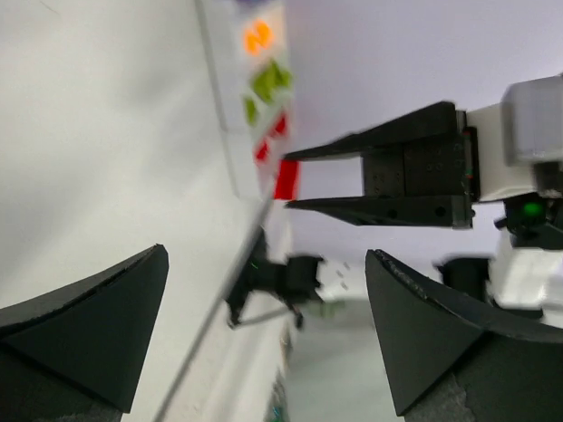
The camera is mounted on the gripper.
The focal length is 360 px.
Q: If you measured from the camera, would the surface at (434,373) or the surface at (323,277) be closer? Tell me briefly.
A: It's the surface at (434,373).
Q: If you measured from the camera, would the surface at (382,273) or the surface at (12,98) be closer? Tell me briefly.
A: It's the surface at (382,273).
Q: If you measured from the camera, would the surface at (233,378) or the surface at (161,133) be closer? Tell me briefly.
A: It's the surface at (161,133).
Q: I'd like the distance from the camera to the surface at (150,95). Tell me briefly.
A: Estimated at 34.6 cm.
